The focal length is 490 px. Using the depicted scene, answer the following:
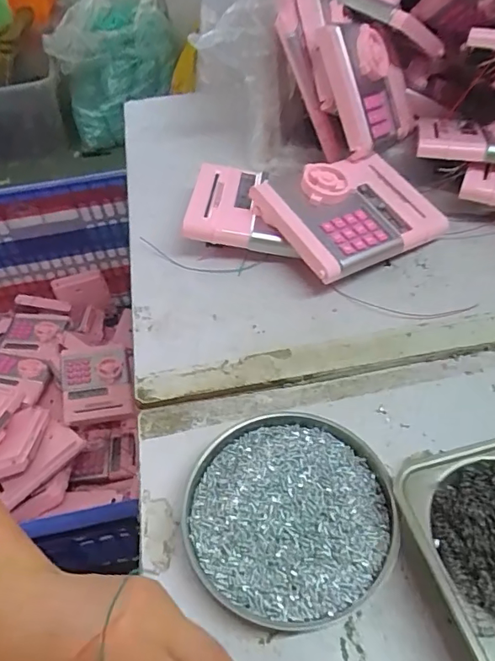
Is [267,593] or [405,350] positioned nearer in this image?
[267,593]

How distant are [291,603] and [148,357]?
225 millimetres

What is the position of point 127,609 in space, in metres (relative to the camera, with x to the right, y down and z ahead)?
(-0.056, 0.131, 0.228)

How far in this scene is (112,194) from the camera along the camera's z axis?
3.741 feet

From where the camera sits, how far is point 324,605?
27.9cm

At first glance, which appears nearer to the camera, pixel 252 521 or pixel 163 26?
pixel 252 521

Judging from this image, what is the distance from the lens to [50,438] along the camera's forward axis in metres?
0.883

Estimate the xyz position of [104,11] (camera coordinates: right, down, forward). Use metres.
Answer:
(-0.538, -1.201, 1.837)

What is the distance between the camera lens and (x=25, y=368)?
0.991m

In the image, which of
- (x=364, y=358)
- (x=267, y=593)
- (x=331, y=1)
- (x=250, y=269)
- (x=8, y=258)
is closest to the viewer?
(x=267, y=593)

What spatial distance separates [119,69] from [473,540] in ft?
6.747

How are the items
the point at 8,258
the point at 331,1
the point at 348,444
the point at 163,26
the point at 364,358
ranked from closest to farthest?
the point at 348,444
the point at 364,358
the point at 331,1
the point at 8,258
the point at 163,26

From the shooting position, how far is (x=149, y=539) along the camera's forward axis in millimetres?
326

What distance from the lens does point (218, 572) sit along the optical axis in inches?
11.74

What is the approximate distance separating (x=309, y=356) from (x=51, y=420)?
0.668m

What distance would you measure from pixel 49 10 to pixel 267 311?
7.418 ft

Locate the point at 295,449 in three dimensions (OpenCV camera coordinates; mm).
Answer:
(33, 84, 342)

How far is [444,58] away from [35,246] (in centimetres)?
98.9

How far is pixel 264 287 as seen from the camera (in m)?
0.483

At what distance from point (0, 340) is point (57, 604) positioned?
989 mm

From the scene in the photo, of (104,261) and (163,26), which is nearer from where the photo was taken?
(104,261)

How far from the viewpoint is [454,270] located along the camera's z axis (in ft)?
1.581

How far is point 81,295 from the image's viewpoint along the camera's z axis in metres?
1.319
